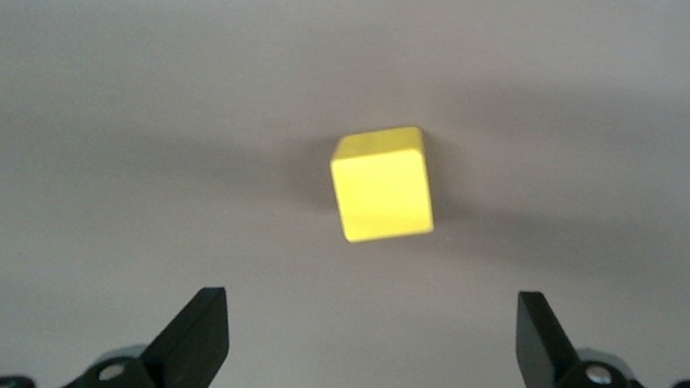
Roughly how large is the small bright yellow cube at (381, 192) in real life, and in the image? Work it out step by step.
True size ~ 6.4 cm
Opposite edges: (374, 131), (387, 237)
Apparent size = sqrt((387 - 374)**2 + (237 - 131)**2) = 107 px
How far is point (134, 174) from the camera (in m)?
0.32
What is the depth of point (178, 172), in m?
0.32
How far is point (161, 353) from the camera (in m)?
0.11
